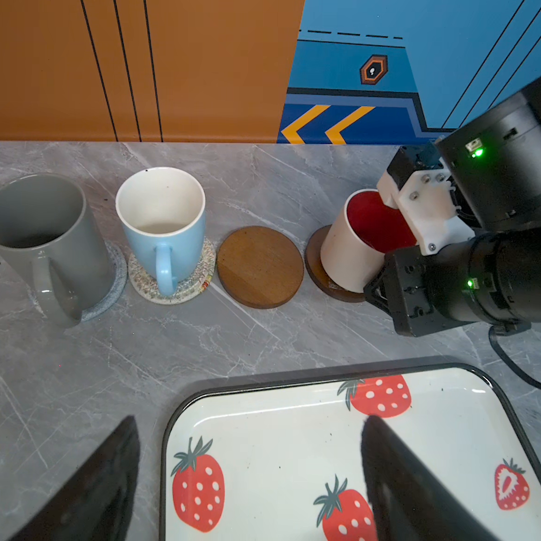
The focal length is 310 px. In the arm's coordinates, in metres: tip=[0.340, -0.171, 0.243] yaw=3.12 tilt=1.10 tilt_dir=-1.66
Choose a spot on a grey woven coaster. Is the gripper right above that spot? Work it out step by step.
Grey woven coaster: pixel (193, 286)
Going straight down, the gripper lands at: (212, 479)
Offset right in the image ≈ -0.035 m
Offset up in the image ≈ 0.178 m
Image right, in the arm's axes = (cos(yaw), sin(yaw)) = (cos(3.12), sin(3.12)) = (-1.000, 0.022)
Image up, in the arm's axes = (-sin(yaw), cos(yaw)) = (-0.022, -1.000)
Move = offset right × image right + offset up × image up = -0.035 × (-1.000, 0.022) + 0.178 × (-0.022, -1.000) = (0.031, -0.179) m
New position = tip + move = (0.340, -0.171) + (0.031, -0.179) = (0.371, -0.350) m
Distance to move = √(0.031² + (-0.179)²) = 0.182 m
Lined up (within 0.02 m)? 0.182 ≥ 0.02, so no
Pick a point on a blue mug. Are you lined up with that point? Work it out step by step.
Blue mug: pixel (158, 202)
Going straight down, the gripper lands at: (212, 479)
Offset right in the image ≈ -0.077 m
Offset up in the image ≈ 0.229 m
Image right, in the arm's axes = (cos(yaw), sin(yaw)) = (cos(3.12), sin(3.12)) = (-1.000, 0.022)
Image up, in the arm's axes = (-sin(yaw), cos(yaw)) = (-0.022, -1.000)
Move = offset right × image right + offset up × image up = -0.077 × (-1.000, 0.022) + 0.229 × (-0.022, -1.000) = (0.072, -0.231) m
New position = tip + move = (0.340, -0.171) + (0.072, -0.231) = (0.412, -0.402) m
Distance to move = √(0.072² + (-0.231)²) = 0.242 m
Lined up (within 0.02 m)? 0.242 ≥ 0.02, so no
